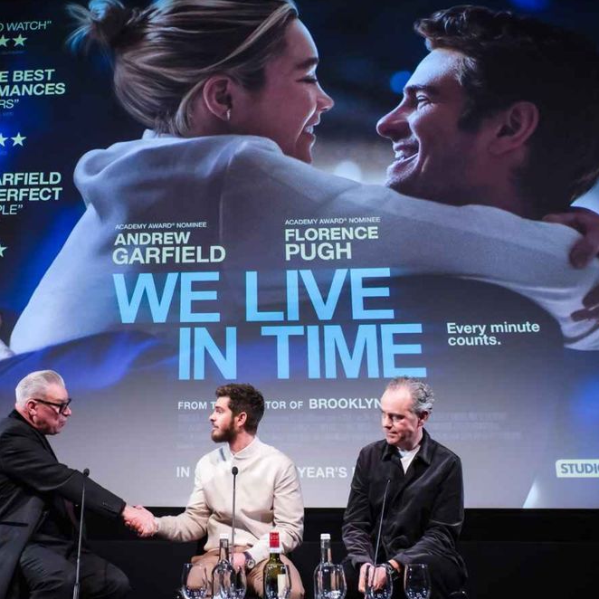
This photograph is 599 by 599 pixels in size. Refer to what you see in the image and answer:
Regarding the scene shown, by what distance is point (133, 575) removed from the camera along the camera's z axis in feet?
11.2

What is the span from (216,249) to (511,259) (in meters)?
1.51

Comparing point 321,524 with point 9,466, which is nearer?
point 9,466

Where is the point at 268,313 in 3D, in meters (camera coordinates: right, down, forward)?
(-0.16, 0.07, 3.63)

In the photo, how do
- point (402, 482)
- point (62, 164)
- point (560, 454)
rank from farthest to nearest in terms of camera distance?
1. point (62, 164)
2. point (560, 454)
3. point (402, 482)

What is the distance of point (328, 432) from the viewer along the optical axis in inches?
136

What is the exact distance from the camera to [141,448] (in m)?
3.50

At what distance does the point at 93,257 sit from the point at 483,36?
244cm

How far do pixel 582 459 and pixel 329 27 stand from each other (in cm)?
267

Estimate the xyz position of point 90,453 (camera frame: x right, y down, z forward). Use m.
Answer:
(-1.04, 0.76, 3.52)

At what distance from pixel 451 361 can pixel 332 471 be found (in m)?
0.79

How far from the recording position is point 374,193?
3762 millimetres

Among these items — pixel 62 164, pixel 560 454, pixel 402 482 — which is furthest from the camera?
pixel 62 164

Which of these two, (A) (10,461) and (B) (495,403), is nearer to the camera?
(A) (10,461)

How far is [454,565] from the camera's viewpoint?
2439 mm

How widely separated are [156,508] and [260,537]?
91cm

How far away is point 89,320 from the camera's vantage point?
3.67m

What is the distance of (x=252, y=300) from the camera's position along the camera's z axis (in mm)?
3649

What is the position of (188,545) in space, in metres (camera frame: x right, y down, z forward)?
(-0.54, 1.19, 3.44)

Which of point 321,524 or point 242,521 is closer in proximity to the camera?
point 242,521

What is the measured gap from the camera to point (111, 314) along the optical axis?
3.67 m

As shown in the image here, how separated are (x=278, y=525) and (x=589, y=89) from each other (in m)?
2.79

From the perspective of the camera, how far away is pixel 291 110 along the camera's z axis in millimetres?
3941
